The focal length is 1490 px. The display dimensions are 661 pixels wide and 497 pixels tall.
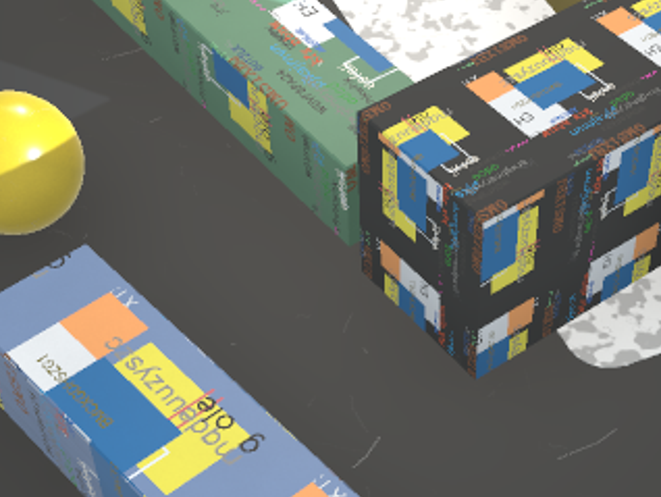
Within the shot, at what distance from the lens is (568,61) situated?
486mm

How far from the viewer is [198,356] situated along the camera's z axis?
447 mm

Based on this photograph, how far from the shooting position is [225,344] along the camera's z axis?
0.504m

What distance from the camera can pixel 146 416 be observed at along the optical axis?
43.1 centimetres

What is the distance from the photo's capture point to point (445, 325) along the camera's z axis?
1.601ft

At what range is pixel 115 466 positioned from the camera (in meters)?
0.420

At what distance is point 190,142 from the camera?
1.892 feet
